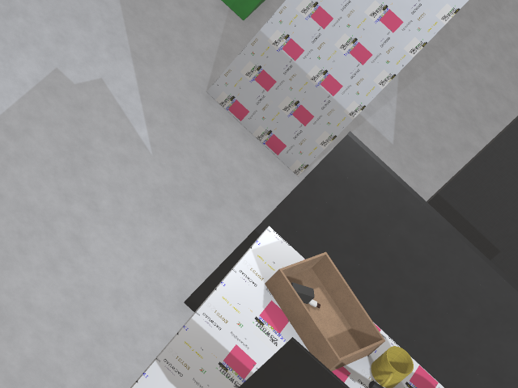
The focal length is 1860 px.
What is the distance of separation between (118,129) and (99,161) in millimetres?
182

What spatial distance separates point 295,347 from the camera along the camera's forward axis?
14.325ft

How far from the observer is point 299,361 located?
4.385 metres

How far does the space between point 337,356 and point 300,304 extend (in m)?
0.173

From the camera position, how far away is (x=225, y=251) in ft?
20.162

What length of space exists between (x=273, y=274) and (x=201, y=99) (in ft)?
5.275

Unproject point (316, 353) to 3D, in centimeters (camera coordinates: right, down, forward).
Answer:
(15.6, 43.0, 498.9)

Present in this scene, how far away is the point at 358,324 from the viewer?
5127mm

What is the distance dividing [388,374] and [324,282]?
325mm

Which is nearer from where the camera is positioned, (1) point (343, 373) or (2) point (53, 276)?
(1) point (343, 373)

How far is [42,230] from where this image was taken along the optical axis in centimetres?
575.2

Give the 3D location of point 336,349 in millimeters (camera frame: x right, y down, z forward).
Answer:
(211, 425, 5065)

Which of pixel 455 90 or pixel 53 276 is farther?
pixel 455 90

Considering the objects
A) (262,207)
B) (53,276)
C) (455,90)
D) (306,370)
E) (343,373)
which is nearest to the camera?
(306,370)

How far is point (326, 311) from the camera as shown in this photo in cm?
513.1

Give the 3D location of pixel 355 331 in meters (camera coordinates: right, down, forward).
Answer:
(0.268, 0.382, 5.141)

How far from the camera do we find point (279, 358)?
14.452 ft

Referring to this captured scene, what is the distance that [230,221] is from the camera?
20.478ft

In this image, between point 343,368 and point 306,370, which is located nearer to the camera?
point 306,370

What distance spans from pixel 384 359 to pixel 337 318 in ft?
0.611

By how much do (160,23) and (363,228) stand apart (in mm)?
1535

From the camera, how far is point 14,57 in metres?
6.128

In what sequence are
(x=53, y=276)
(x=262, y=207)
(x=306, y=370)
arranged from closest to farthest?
(x=306, y=370)
(x=53, y=276)
(x=262, y=207)
